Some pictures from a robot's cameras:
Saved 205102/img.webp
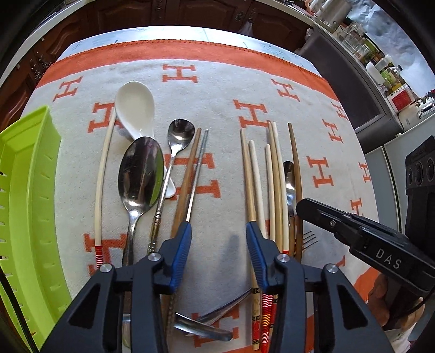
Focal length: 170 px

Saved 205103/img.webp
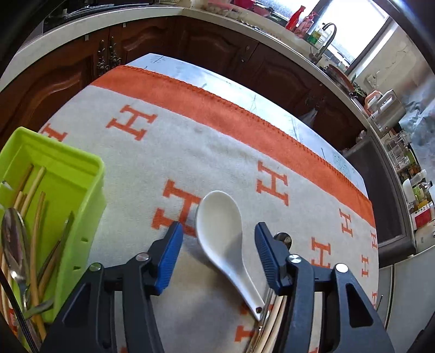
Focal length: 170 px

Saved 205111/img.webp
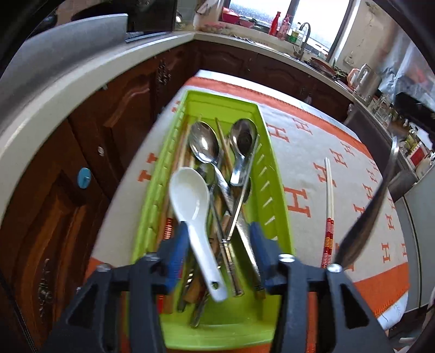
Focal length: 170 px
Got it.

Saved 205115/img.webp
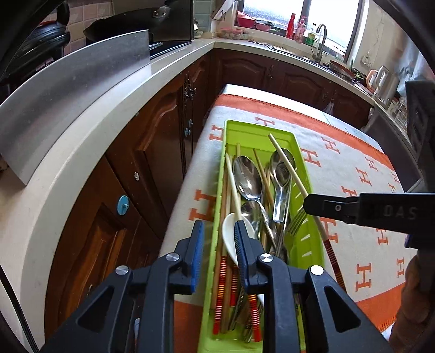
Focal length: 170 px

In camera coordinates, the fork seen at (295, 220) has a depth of 0.182 m.
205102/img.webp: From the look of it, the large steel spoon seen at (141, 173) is 0.123 m from the camera.
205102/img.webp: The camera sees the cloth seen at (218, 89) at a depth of 0.193 m.
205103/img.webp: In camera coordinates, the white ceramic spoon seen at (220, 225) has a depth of 0.118 m.
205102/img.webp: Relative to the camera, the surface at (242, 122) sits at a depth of 0.186 m.
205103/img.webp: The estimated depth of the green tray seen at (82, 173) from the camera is 0.089 m.
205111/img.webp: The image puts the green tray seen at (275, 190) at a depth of 0.159 m.
